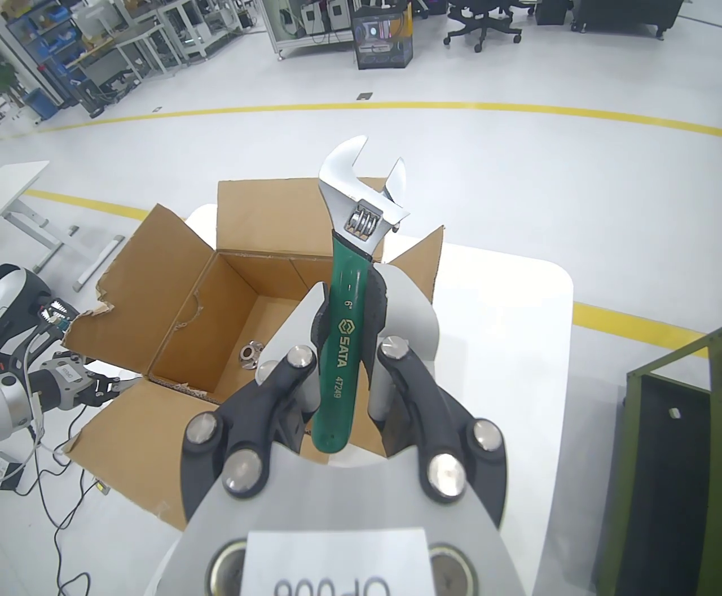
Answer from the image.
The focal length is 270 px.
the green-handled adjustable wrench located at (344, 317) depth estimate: 0.125 m
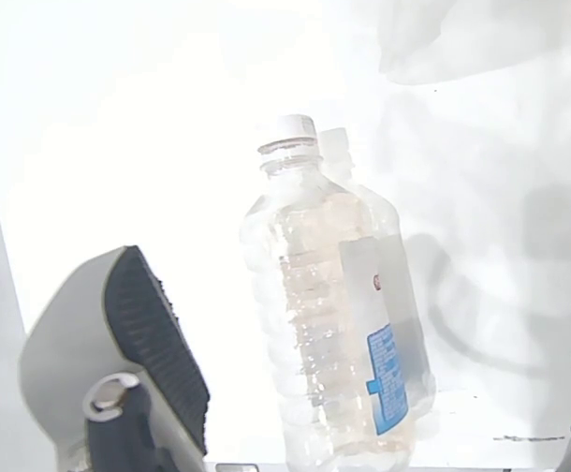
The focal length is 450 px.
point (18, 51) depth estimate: 0.319 m
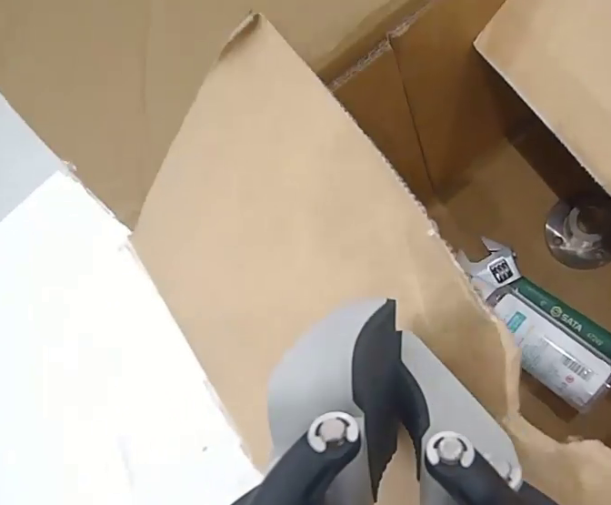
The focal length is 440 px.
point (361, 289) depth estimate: 0.161 m
